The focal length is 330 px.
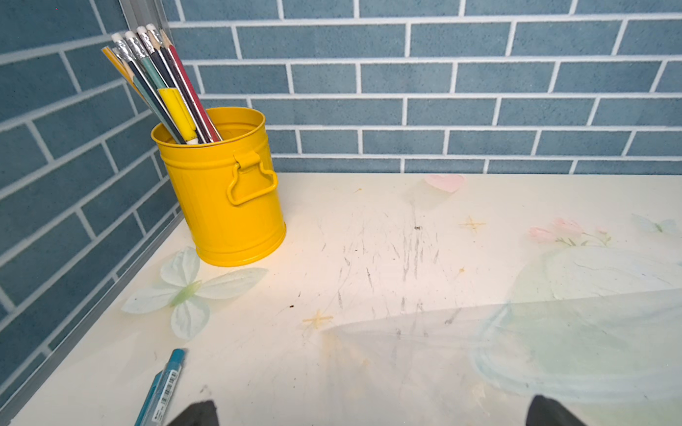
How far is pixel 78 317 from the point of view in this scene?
366 mm

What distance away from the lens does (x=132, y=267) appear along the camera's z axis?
1.214 feet

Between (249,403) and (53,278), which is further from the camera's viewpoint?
(53,278)

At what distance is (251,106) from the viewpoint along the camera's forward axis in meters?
0.50

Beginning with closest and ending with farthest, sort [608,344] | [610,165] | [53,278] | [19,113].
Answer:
1. [608,344]
2. [19,113]
3. [53,278]
4. [610,165]

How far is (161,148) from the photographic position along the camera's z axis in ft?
0.98

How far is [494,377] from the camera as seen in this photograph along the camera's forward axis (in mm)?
228

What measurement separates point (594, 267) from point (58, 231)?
52.0 centimetres

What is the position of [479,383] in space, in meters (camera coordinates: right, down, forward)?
(0.099, 0.113, 0.227)

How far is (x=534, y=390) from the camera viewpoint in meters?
0.22

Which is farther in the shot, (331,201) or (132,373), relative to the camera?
(331,201)

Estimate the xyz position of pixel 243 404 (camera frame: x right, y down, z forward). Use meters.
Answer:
(-0.065, 0.122, 0.236)

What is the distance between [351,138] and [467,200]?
194mm

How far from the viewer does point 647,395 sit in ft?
0.67

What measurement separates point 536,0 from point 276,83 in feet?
1.14

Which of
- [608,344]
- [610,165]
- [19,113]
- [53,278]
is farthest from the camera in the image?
[610,165]

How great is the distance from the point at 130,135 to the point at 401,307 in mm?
368

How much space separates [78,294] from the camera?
0.37 m

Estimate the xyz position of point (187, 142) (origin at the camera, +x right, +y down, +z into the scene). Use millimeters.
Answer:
(-132, -58, 303)

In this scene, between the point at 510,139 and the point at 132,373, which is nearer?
the point at 132,373

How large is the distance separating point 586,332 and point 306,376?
222 mm

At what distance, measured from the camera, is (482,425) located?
206 mm

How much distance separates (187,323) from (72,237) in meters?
0.16
